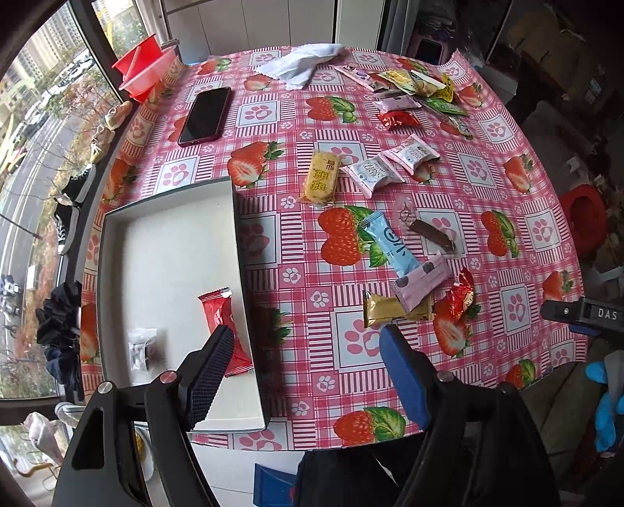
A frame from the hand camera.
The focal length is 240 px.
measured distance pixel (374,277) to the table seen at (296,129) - 249mm
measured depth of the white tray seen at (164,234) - 276mm
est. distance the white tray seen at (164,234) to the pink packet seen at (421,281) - 323mm
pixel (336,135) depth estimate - 325mm
